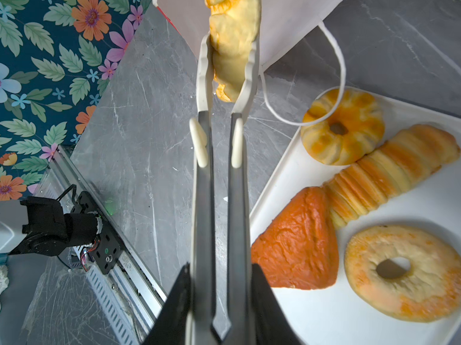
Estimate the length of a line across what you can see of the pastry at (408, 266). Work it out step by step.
Actual span ≈ 8.6 cm
Edge pixels: (385, 314), (426, 232)
Apparent span = √((426 − 385)² + (314 − 232)²) = 92 px
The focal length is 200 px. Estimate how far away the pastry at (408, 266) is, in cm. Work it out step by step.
Distance = focal length × actual span / apparent span = 200 × 8.6 / 92 = 18.7 cm
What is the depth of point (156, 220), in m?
0.393
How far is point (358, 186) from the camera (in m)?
0.230
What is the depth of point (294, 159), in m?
0.296
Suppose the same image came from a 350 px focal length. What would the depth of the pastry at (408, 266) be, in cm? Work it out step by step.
Distance = focal length × actual span / apparent span = 350 × 8.6 / 92 = 32.7 cm
